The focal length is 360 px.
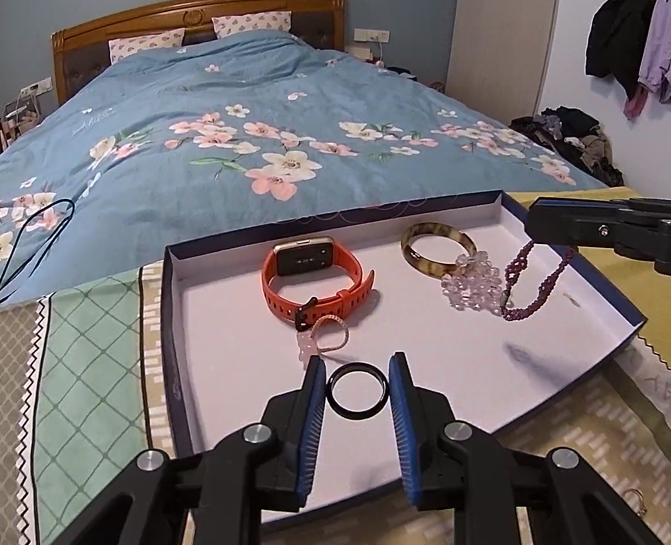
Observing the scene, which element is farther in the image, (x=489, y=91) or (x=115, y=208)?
(x=489, y=91)

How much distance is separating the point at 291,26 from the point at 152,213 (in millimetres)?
1846

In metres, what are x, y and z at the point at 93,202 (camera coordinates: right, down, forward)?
(-0.357, -0.102, 0.428)

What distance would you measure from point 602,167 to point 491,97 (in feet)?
3.272

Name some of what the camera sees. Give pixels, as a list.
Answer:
- black ring (356, 391)

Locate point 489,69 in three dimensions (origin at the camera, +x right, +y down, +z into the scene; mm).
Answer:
(985, -1331, 1894)

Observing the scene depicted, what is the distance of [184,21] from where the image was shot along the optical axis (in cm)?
151.1

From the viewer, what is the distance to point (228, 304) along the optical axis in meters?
0.230

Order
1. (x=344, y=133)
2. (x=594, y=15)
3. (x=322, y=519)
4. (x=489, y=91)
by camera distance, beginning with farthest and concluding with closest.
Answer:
(x=489, y=91), (x=594, y=15), (x=344, y=133), (x=322, y=519)

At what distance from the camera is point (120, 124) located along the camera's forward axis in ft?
2.255

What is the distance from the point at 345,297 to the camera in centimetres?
21.3

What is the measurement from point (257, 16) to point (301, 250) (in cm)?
192.4

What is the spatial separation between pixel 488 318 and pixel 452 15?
8.840 ft

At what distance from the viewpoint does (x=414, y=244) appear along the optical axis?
0.287 meters

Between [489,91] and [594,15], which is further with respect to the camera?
[489,91]

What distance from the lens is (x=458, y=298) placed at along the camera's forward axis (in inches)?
9.43

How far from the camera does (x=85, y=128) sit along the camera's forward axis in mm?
739

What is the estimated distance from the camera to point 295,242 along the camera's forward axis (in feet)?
0.789
